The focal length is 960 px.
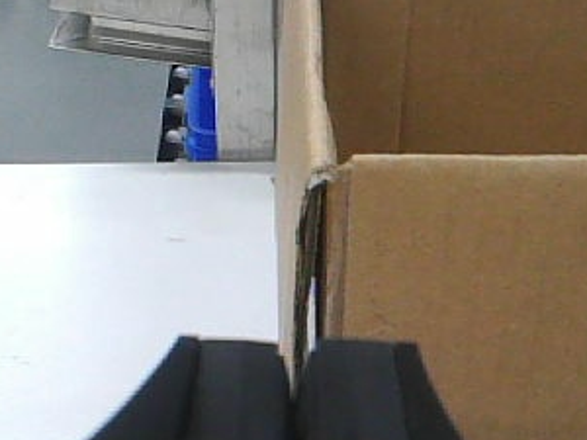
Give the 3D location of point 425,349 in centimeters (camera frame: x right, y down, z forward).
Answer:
(2.8, 2.8, 21.0)

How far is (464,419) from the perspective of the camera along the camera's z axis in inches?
8.71

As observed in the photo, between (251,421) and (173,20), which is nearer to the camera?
(251,421)

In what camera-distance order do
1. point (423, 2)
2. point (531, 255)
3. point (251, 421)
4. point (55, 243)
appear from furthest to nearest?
point (55, 243) → point (423, 2) → point (531, 255) → point (251, 421)

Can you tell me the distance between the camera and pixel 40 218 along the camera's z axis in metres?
0.703

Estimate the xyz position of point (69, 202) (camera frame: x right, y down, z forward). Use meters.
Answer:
(-0.168, -0.013, 0.723)

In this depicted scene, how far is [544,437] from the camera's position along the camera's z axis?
0.732 ft

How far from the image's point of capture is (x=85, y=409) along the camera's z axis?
523 millimetres

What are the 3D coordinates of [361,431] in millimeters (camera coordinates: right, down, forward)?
(6, 19, 90)

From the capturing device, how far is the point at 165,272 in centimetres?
64.4

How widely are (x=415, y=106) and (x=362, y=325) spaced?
0.311 meters

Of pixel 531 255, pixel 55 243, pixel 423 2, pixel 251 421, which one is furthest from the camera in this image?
pixel 55 243

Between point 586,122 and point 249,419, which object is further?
point 586,122

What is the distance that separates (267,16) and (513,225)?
0.562 metres

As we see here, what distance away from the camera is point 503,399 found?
0.218 metres

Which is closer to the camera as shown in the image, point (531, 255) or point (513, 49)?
point (531, 255)

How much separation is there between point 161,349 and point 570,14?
292 mm

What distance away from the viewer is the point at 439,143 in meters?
0.512

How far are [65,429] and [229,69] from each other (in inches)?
13.83

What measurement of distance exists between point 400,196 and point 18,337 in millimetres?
433

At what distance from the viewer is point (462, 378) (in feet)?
0.709

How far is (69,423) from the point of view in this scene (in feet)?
1.690

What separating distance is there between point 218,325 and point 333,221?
398mm
